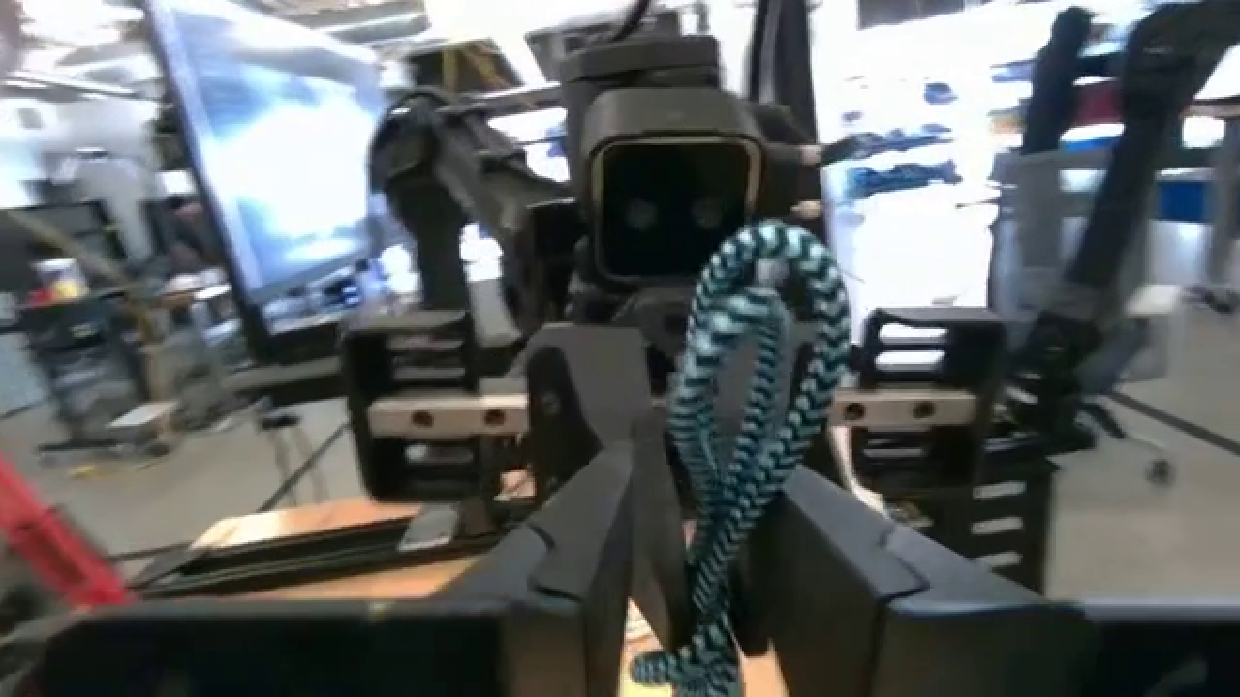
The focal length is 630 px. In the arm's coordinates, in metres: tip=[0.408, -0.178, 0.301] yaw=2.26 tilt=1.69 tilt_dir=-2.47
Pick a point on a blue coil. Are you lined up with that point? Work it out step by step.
Blue coil: at (739, 308)
Going straight down, the gripper lands at: (690, 525)
Gap right in the image ≈ 0.009 m
Gap up in the image ≈ -0.023 m, after correcting for the viewing angle (in raw pixels, the point is above the landing spot)
Image right, in the arm's axes = (cos(yaw), sin(yaw)) = (cos(2.26), sin(2.26)) = (-0.636, 0.772)
Image up, in the arm's axes = (-sin(yaw), cos(yaw)) = (-0.772, -0.636)
Move = gap right · image right + gap up · image up = 0.009 · (-0.636, 0.772) + (-0.023) · (-0.772, -0.636) = (0.012, 0.022) m
Target = tip + move = (0.408, -0.178) + (0.012, 0.022) = (0.420, -0.156) m
Distance to move = √(0.012² + 0.022²) = 0.025 m
Lined up (within 0.02 m)? 0.025 ≥ 0.02, so no
